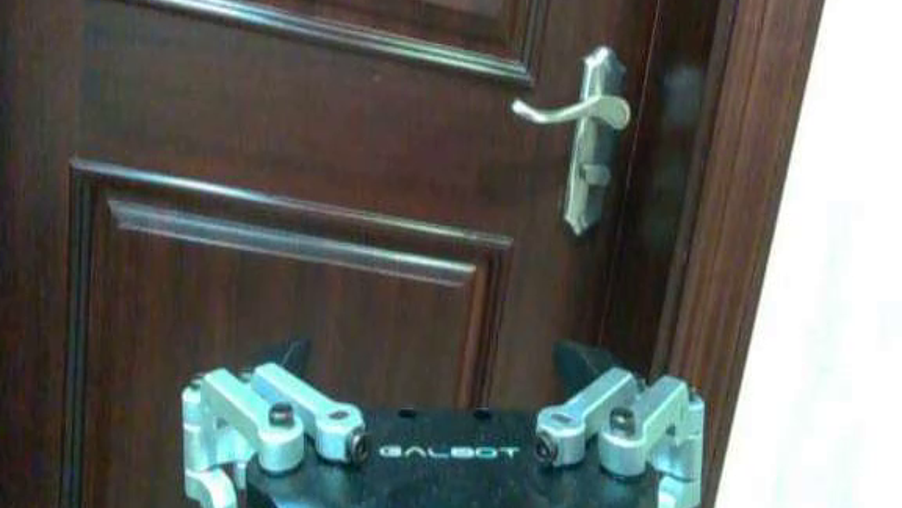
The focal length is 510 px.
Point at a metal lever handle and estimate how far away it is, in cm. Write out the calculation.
Pixel: (608, 108)
Edge pixels: (514, 112), (630, 112)
Size in the image = 630 - 514 = 116 px
Actual size ≈ 11.7 cm
Depth = focal length * actual size / size in the image = 510 * 11.7 / 116 = 51.4 cm
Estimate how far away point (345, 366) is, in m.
0.57
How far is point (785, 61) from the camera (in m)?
0.43
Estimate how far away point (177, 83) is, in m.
0.51
